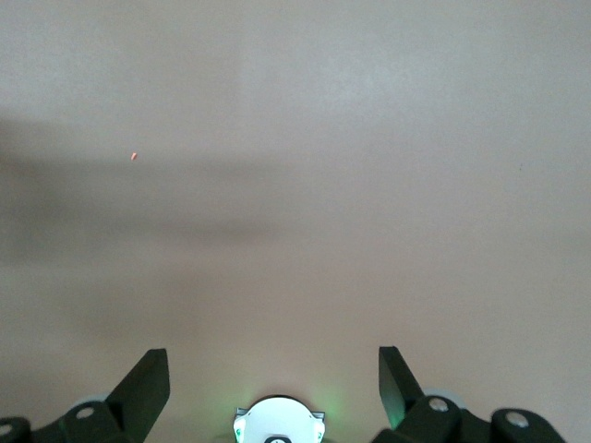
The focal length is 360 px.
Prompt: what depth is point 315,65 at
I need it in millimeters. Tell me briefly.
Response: Relative to the camera, point 315,65 sits at a depth of 552 mm.

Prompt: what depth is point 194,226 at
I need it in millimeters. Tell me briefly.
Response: Relative to the camera, point 194,226 sits at a depth of 630 mm.

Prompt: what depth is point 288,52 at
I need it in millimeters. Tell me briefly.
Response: Relative to the camera, point 288,52 sits at a depth of 547 mm.

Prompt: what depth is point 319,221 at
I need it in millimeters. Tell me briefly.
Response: Relative to the camera, point 319,221 sits at a depth of 627 mm.

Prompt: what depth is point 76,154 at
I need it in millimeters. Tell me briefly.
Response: Relative to the camera, point 76,154 sits at a depth of 592 mm.

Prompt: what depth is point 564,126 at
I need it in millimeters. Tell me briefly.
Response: Relative to the camera, point 564,126 sits at a depth of 578 mm.

